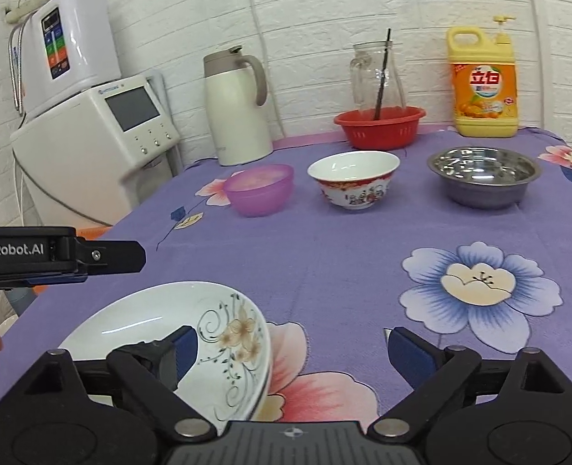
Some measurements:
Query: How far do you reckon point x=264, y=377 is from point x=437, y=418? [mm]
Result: ~115 millimetres
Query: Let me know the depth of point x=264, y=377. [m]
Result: ~0.159 metres
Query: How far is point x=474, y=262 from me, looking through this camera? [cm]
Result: ~26.9 centimetres
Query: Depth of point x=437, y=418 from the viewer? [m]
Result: ~0.058 metres
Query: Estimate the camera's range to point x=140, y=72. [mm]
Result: ~805 millimetres
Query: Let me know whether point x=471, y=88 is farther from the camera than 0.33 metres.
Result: Yes
